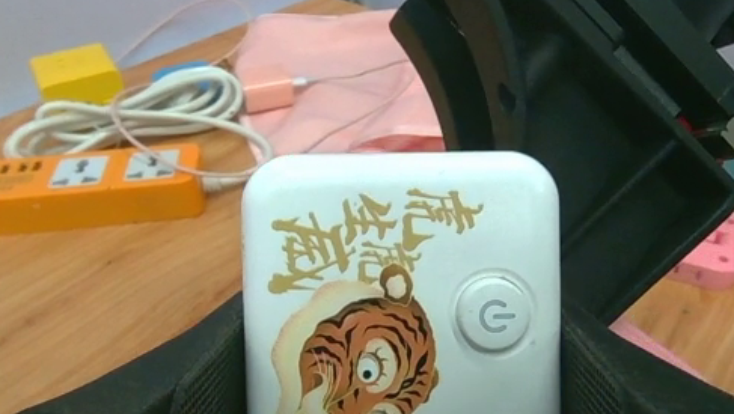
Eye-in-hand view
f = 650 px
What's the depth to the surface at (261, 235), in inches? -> 4.3
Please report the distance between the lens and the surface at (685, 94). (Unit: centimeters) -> 16.5
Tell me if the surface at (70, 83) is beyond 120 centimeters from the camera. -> No.
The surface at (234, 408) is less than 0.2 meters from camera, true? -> Yes.
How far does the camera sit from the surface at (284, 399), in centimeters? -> 11.0
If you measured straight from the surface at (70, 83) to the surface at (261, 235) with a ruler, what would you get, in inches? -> 18.4
